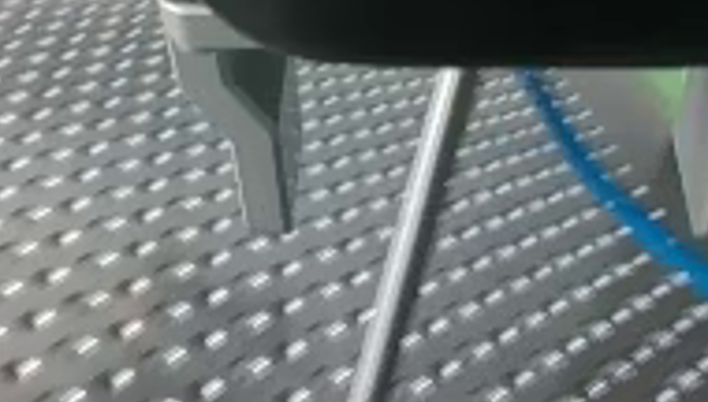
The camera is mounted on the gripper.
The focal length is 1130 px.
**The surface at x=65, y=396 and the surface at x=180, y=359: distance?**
About 1.2 in

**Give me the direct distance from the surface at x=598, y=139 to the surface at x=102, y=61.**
About 8.0 in

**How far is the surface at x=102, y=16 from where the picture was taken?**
About 18.9 in

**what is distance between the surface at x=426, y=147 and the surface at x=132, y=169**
About 6.7 in

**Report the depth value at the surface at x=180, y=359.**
About 10.6 in

